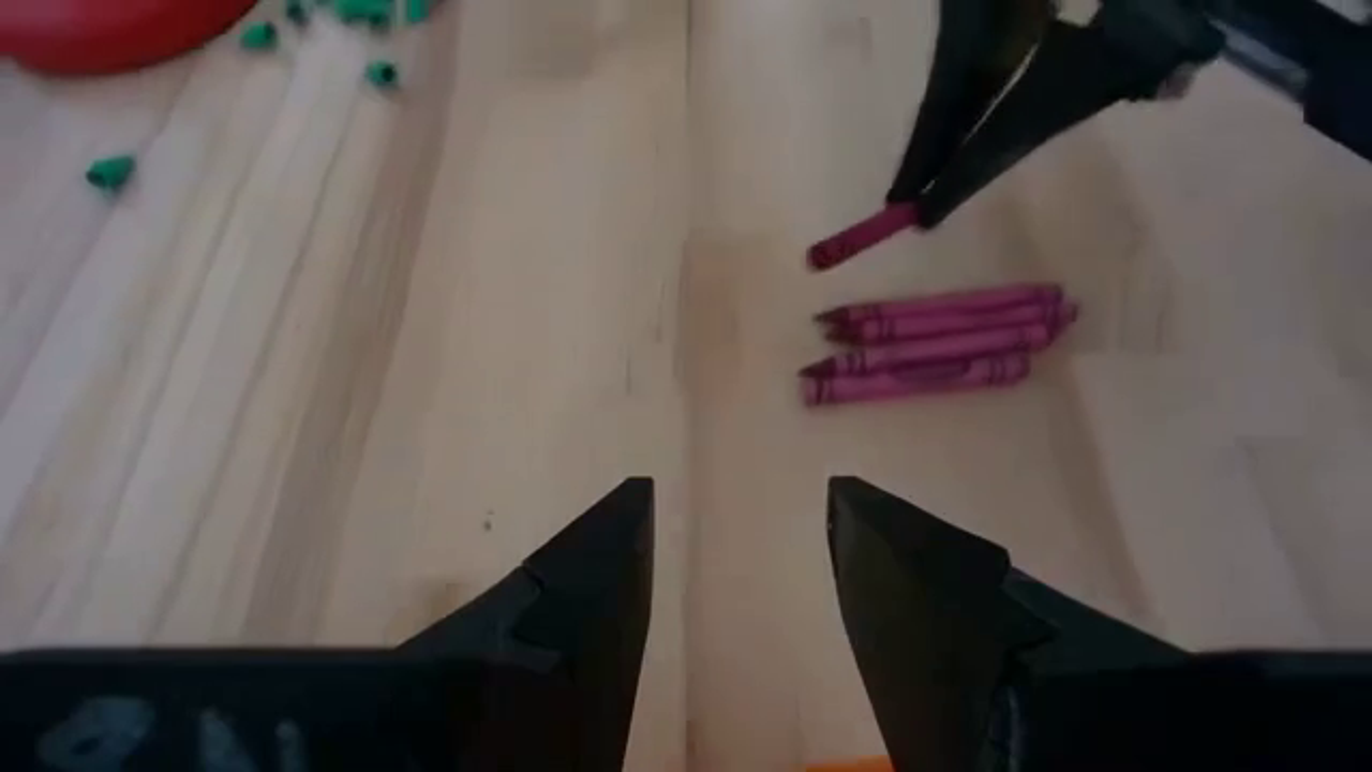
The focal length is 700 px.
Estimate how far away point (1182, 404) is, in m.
0.239
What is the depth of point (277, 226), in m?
0.299
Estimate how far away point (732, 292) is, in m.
0.271
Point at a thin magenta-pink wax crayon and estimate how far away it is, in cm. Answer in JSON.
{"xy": [940, 322], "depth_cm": 25.3}
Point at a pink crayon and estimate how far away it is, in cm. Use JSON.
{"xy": [1025, 339], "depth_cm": 25.0}
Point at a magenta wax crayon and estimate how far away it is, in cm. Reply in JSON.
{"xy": [997, 299], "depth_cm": 25.7}
